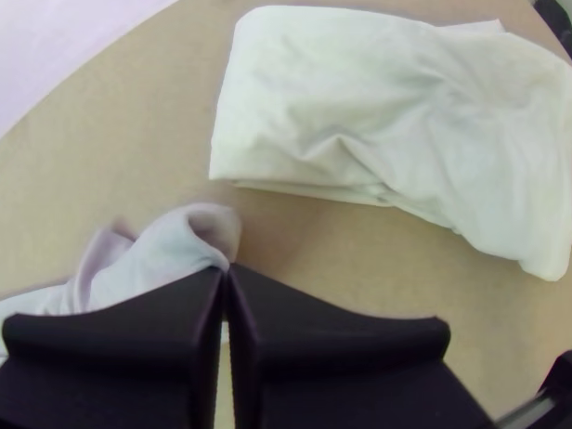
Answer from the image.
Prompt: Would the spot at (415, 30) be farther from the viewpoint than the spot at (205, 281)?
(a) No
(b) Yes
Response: b

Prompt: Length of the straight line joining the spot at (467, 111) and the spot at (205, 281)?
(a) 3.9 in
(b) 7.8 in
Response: b

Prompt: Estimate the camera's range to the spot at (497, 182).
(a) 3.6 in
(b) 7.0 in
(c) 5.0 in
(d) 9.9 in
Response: b

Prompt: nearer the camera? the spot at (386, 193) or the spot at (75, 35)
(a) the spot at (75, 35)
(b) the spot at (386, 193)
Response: b

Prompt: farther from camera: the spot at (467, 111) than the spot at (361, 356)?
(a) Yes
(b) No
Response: a

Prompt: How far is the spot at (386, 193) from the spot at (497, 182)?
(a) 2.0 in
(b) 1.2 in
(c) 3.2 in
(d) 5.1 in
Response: c

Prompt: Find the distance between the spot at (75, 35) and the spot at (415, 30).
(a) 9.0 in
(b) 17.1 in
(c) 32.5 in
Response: b

